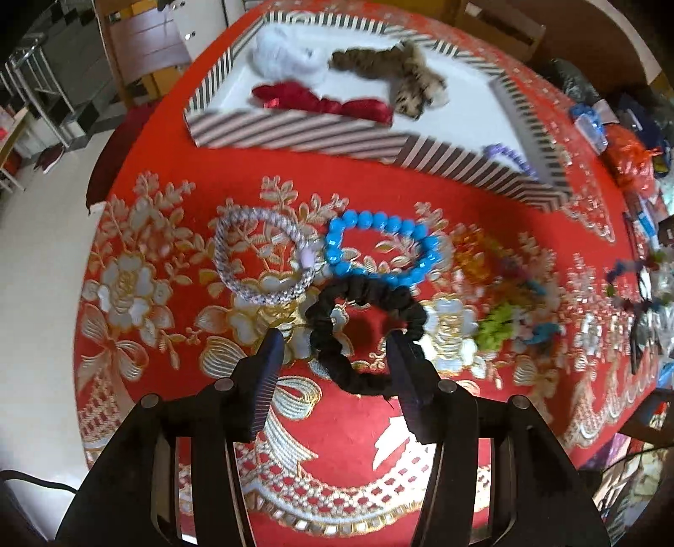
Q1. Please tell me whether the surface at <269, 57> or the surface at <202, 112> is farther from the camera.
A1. the surface at <269, 57>

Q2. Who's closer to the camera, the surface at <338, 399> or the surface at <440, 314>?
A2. the surface at <338, 399>

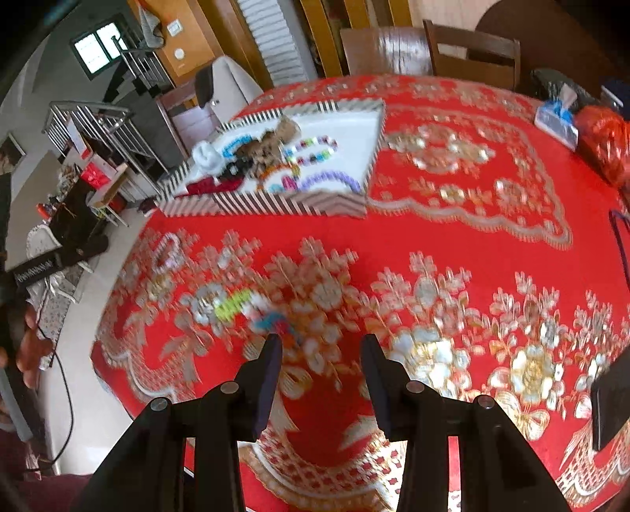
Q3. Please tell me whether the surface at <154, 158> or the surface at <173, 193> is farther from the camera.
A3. the surface at <154, 158>

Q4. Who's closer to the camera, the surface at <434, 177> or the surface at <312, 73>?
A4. the surface at <434, 177>

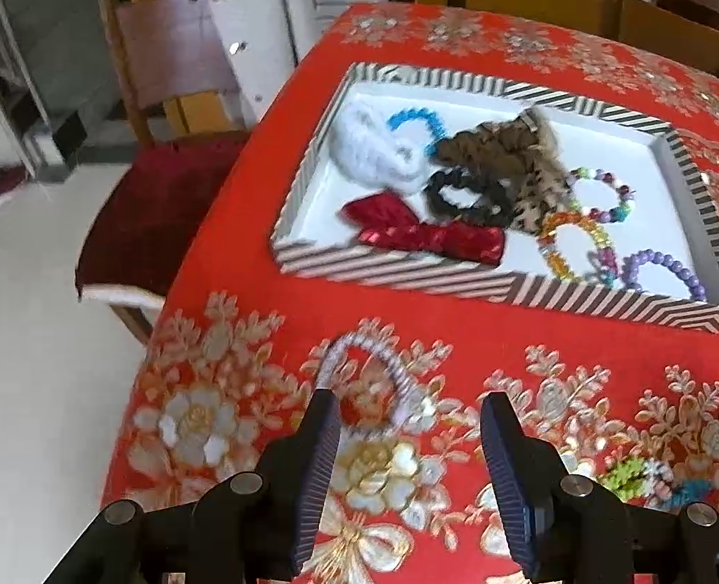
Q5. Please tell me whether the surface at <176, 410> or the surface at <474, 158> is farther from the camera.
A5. the surface at <474, 158>

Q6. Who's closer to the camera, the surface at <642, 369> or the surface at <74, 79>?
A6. the surface at <642, 369>

